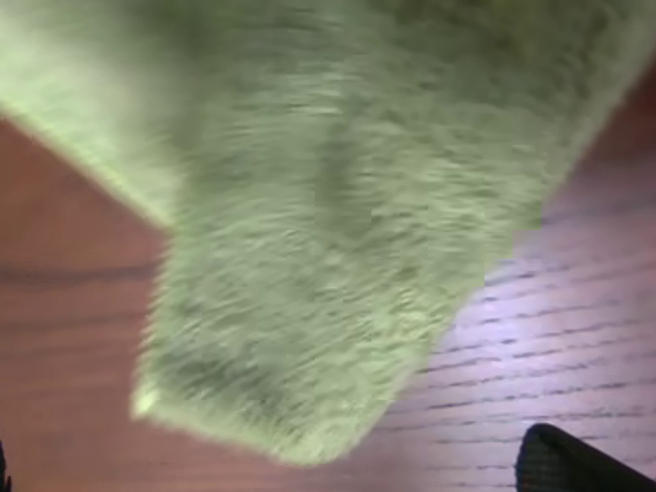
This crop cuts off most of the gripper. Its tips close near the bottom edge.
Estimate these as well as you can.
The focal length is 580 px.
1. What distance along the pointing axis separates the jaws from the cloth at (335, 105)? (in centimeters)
5.1
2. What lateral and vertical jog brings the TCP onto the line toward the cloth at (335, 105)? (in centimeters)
right: 1.7, up: 5.1
